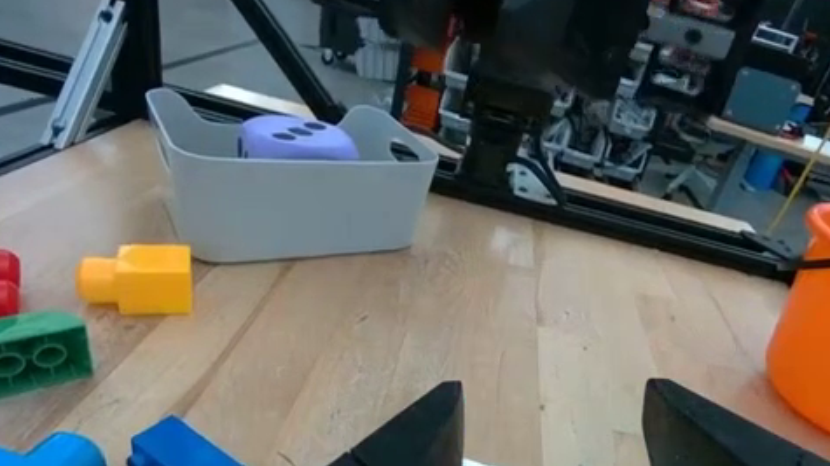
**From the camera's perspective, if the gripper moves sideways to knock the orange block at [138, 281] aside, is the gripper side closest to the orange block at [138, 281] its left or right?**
left

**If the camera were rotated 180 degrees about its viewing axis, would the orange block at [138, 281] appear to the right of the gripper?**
yes

